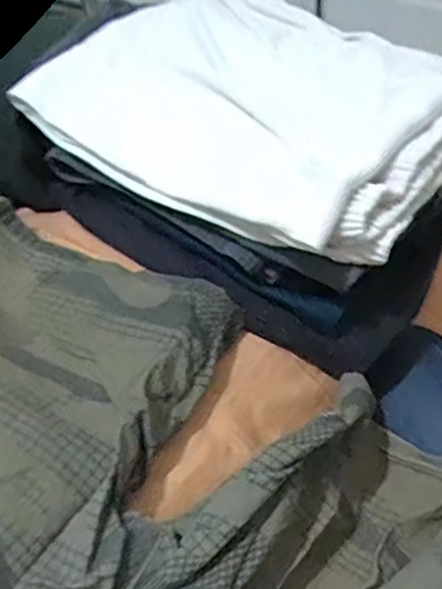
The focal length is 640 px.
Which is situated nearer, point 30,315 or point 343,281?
point 343,281

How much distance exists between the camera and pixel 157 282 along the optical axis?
44.8cm

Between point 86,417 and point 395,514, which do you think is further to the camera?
point 395,514

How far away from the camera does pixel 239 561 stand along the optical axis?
1.113 ft

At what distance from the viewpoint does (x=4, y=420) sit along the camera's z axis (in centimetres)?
37.4

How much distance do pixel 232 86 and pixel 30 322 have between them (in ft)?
0.72

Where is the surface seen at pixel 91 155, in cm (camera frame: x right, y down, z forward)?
(-9.4, -10.0, 47.2)

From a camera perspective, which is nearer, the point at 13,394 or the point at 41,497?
the point at 41,497

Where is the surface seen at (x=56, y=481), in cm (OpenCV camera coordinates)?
(-9.1, 10.4, 35.4)

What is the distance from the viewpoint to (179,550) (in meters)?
0.33

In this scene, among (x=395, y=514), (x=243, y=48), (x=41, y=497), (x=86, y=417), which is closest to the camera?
(x=41, y=497)

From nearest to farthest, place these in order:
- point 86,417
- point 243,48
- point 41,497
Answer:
1. point 41,497
2. point 86,417
3. point 243,48

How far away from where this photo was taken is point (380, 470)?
45.7 centimetres

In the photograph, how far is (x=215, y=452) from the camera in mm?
403

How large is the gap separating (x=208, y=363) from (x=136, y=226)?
0.14 m

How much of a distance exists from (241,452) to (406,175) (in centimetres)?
20.2

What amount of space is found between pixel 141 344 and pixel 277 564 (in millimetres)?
161

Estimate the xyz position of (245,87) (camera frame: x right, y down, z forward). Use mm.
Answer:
(18, -146, 458)

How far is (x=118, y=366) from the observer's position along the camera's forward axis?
16.31 inches

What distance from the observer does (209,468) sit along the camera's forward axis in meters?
0.40

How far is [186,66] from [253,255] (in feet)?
0.52

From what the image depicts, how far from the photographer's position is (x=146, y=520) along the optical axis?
341 millimetres

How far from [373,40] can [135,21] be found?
0.607ft
